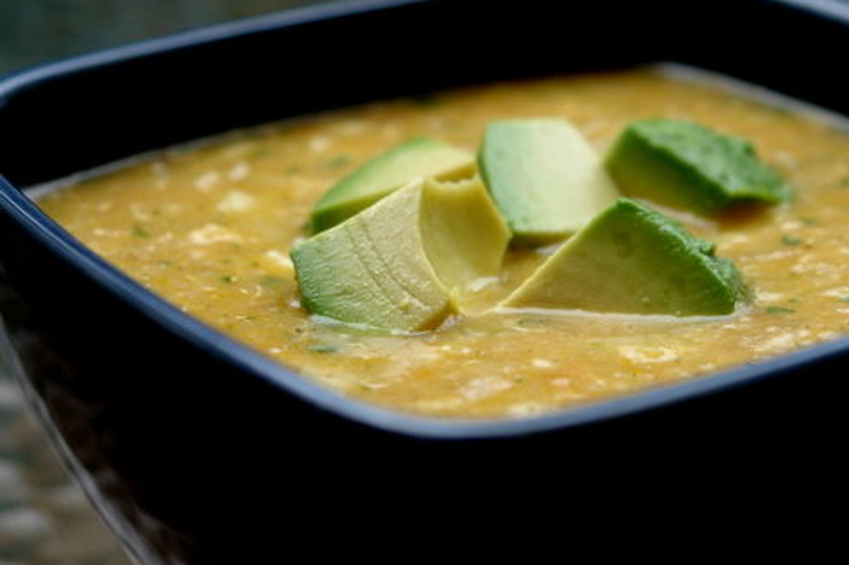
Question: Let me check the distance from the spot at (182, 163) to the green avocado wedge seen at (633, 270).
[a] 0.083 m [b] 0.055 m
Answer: [a]

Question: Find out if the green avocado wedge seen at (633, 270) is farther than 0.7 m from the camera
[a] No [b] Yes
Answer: [a]

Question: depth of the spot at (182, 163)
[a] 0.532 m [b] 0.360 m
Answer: [b]

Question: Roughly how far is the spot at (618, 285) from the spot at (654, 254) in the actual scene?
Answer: 0.006 m.

